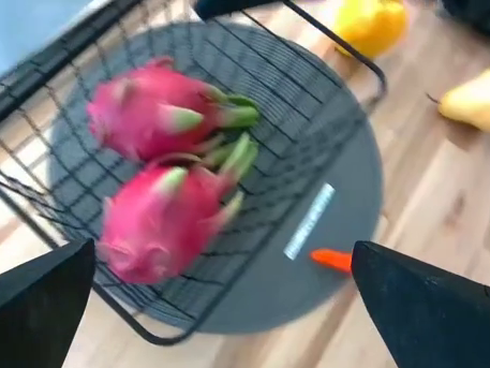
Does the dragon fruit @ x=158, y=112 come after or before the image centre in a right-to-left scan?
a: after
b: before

a

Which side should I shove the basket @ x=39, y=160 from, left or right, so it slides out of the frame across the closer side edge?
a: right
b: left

a

